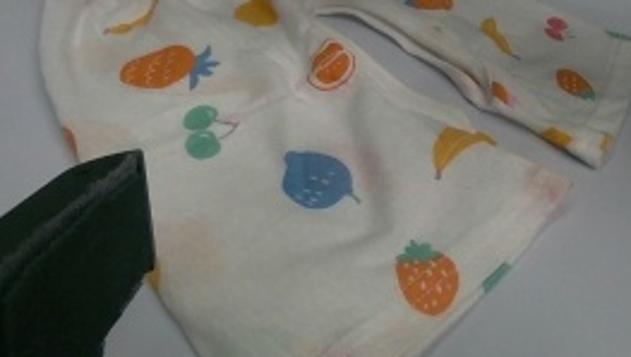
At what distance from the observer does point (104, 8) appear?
274 mm

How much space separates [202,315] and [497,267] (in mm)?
106

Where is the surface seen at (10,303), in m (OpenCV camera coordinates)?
(-0.033, 0.013, 0.061)

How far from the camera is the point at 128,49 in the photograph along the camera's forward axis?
255 millimetres

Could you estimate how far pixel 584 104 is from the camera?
10.72 inches

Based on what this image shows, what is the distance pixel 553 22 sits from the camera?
338 mm

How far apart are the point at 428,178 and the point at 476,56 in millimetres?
98

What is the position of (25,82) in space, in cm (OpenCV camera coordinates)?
(-12.5, -4.2, 23.3)

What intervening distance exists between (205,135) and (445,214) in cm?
10.4

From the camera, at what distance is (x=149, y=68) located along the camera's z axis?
0.807 ft

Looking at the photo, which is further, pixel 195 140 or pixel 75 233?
pixel 195 140

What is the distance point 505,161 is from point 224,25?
0.520ft

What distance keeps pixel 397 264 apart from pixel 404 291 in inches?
0.41

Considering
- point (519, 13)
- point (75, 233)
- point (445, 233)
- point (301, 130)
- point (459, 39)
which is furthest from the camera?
point (519, 13)

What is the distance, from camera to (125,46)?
25.6 cm

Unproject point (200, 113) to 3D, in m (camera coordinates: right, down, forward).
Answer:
(-0.049, -0.029, 0.230)

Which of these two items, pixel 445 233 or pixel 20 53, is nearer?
pixel 445 233

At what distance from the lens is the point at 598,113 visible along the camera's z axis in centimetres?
26.6

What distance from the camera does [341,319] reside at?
0.170m

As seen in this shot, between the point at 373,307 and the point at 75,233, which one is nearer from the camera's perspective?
the point at 75,233

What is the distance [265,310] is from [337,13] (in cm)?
19.3

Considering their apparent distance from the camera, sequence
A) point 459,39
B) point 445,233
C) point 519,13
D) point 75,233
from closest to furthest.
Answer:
point 75,233
point 445,233
point 459,39
point 519,13

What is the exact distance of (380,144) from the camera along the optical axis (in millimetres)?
226
